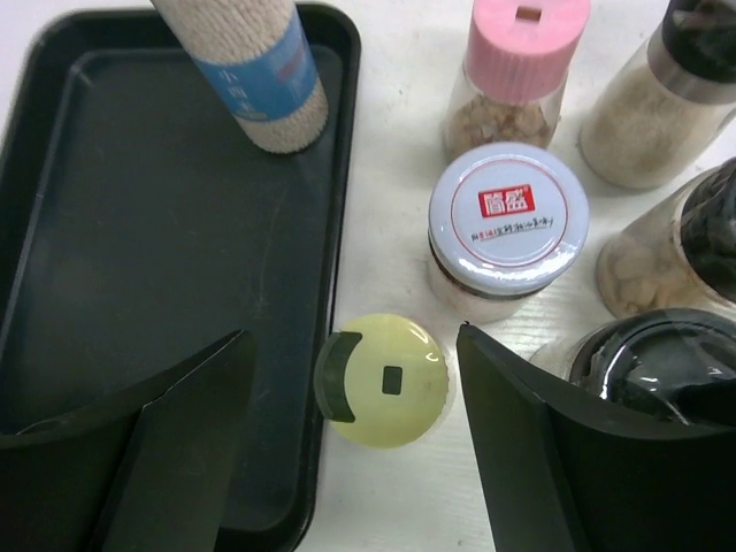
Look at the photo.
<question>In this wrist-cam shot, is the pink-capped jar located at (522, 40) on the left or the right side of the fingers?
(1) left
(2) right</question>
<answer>(2)</answer>
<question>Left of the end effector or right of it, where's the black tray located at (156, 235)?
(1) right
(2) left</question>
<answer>(2)</answer>
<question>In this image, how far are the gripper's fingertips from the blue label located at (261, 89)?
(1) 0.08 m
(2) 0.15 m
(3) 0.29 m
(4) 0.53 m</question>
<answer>(2)</answer>
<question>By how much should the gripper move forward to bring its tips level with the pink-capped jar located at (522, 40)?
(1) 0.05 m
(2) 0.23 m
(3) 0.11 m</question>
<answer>(3)</answer>
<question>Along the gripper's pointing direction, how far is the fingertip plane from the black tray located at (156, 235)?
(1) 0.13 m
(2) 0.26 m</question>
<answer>(1)</answer>
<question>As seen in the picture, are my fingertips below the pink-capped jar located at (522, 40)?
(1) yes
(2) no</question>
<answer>(1)</answer>
